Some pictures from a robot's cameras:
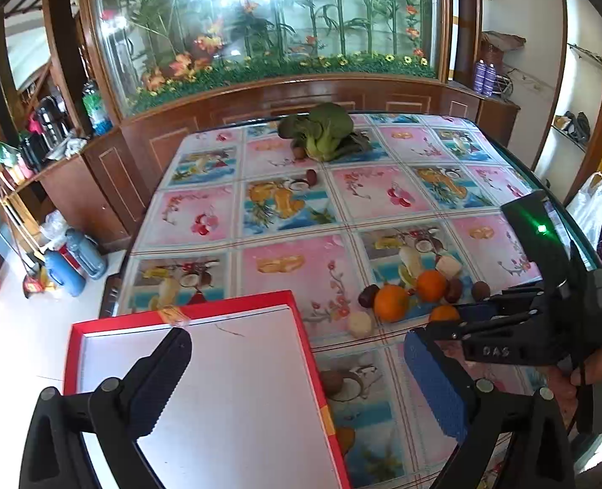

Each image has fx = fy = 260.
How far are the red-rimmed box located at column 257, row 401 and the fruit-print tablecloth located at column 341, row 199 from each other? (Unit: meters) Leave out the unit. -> 0.286
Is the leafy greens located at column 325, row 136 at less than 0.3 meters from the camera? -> no
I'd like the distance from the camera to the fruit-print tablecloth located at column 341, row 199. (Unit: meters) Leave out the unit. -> 0.370
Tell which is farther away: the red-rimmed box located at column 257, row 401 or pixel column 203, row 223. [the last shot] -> pixel column 203, row 223
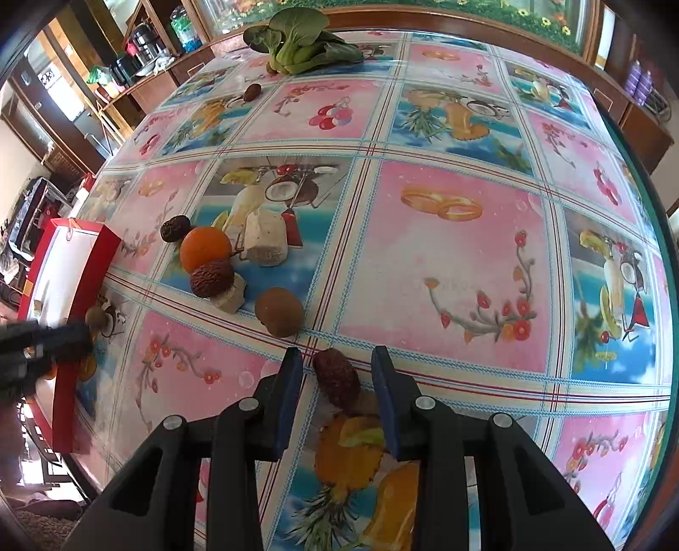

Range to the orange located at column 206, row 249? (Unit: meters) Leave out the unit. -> 0.137
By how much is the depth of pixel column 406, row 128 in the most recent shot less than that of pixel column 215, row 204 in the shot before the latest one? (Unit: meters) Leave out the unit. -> 0.196
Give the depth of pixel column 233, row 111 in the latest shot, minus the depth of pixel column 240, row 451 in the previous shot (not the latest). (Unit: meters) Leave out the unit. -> 0.092
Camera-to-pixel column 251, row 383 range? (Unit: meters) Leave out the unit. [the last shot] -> 0.132
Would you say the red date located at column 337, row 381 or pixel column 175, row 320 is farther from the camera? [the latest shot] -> pixel column 175, row 320
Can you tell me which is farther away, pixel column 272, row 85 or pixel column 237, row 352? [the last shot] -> pixel column 272, row 85
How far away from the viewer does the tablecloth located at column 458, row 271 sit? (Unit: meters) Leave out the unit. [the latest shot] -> 0.136
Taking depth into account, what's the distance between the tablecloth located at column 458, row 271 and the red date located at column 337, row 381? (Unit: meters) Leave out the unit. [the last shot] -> 0.089
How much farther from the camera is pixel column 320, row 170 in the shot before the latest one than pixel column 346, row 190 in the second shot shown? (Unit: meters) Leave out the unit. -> 0.259
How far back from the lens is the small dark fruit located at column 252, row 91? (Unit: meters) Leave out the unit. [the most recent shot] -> 0.246
